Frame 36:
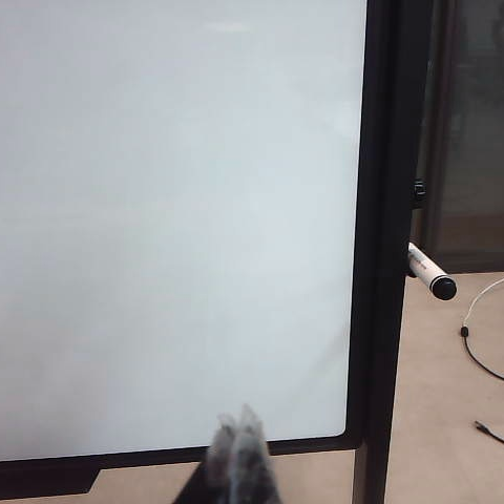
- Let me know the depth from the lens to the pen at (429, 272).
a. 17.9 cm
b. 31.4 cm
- b
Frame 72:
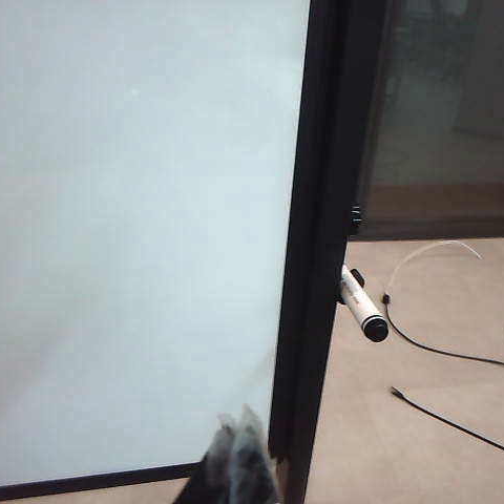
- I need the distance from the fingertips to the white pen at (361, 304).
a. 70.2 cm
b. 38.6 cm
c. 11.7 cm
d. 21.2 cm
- d
